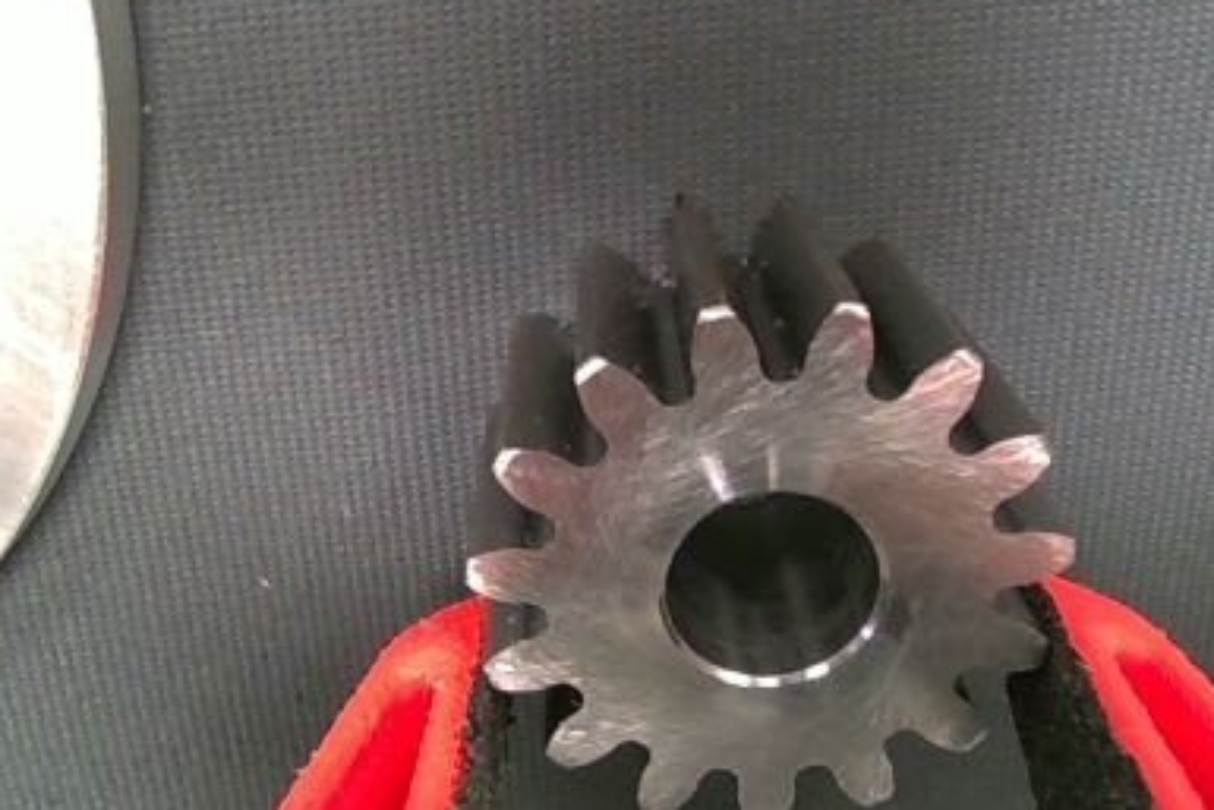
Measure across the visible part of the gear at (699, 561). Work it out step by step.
Actual size ≈ 3.7 cm
Edge pixels: (538, 688), (972, 348)
Apparent size = sqrt((972 - 538)^2 + (688 - 348)^2) = 551 px
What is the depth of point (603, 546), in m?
0.08
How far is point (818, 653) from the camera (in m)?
0.09
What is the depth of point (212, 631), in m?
0.11
